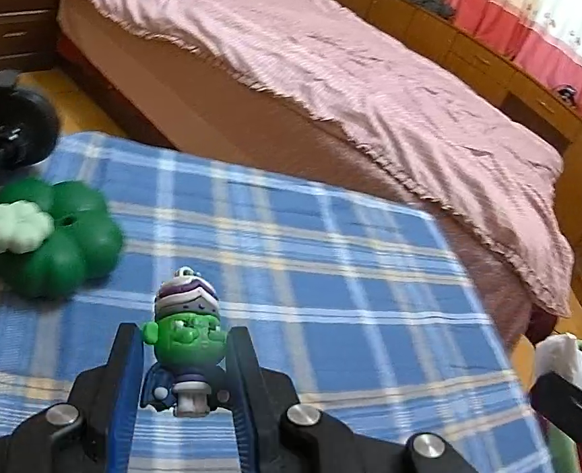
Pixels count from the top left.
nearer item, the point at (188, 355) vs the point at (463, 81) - The point at (188, 355).
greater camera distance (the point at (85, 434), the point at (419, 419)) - The point at (419, 419).
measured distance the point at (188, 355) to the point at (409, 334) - 0.245 m.
